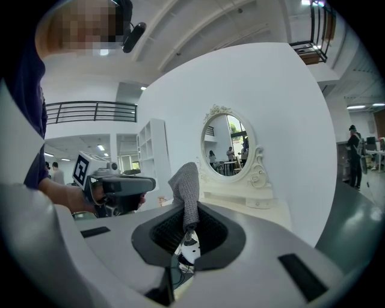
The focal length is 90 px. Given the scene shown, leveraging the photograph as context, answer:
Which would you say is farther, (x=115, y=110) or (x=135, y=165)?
(x=135, y=165)

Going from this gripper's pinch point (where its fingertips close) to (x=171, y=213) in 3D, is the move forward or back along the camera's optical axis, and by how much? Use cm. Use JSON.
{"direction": "back", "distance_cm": 3.1}

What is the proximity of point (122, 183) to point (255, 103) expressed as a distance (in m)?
0.85

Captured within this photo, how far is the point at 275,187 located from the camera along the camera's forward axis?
49.6 cm

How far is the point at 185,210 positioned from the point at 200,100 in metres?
1.05

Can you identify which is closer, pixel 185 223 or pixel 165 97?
pixel 185 223

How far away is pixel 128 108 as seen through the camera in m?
2.72

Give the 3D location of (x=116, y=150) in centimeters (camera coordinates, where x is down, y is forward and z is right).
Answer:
(-16.3, 233.8, -238.5)

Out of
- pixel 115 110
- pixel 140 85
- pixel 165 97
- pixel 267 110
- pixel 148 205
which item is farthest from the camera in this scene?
pixel 140 85

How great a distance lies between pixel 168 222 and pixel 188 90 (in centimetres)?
129.3

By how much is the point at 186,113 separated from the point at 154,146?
681mm

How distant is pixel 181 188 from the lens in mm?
109

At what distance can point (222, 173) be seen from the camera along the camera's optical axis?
0.81m

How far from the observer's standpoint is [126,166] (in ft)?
10.98

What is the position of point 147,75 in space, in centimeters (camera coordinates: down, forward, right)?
(-373.5, 317.1, -211.9)

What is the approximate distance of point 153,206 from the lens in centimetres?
114.7

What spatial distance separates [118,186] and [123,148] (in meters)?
4.32

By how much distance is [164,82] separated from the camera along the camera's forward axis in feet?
4.76

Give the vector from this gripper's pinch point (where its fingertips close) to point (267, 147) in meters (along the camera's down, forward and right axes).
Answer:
(-0.111, 0.426, 0.528)

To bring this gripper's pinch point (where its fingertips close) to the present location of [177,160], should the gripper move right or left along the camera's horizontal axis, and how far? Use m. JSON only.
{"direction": "left", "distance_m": 0.220}

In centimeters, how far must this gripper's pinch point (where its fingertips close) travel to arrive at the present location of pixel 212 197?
77.8

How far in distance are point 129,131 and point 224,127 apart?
3.14 m

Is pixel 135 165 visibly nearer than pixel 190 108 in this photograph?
No

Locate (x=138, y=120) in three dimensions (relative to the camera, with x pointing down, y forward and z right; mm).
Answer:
(-1169, 2638, -1799)

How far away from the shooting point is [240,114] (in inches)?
25.05

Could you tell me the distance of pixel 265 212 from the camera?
42.0cm

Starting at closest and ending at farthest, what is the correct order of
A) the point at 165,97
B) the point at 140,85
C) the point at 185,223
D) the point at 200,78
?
the point at 185,223 < the point at 200,78 < the point at 165,97 < the point at 140,85
